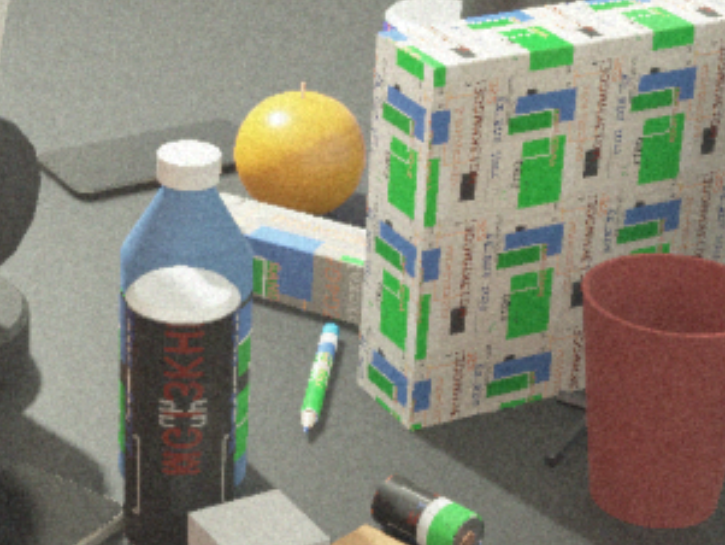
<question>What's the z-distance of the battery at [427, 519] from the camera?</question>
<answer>Around 108 centimeters.</answer>
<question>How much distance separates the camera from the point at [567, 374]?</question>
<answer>The depth is 124 centimeters.</answer>
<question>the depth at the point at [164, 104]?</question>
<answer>That's 159 centimeters.</answer>
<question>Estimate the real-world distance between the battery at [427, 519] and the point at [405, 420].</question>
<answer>About 12 centimeters.</answer>
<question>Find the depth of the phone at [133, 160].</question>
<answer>148 centimeters.</answer>
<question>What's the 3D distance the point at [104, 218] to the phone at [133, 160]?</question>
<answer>approx 8 centimeters</answer>
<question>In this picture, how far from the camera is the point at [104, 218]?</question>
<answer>The depth is 142 centimeters.</answer>
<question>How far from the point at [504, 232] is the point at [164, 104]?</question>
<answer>Around 48 centimeters, point to point.</answer>
